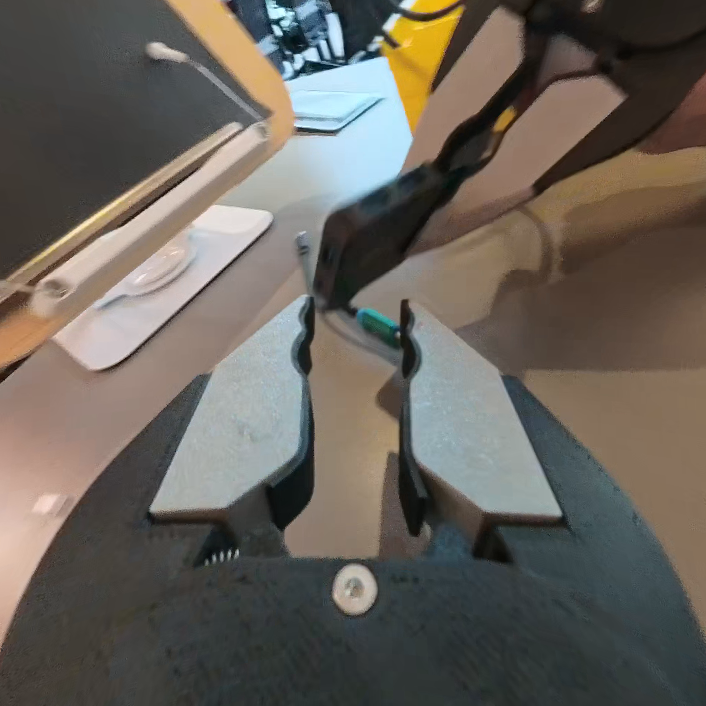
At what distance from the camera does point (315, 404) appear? 0.220 m from the camera.
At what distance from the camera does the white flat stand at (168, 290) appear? 0.353 m from the camera.
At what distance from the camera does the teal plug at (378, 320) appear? 0.222 m from the camera.
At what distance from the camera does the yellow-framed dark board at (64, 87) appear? 0.233 m from the camera.
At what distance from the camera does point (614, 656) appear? 0.046 m from the camera.
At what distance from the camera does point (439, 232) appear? 0.169 m from the camera.
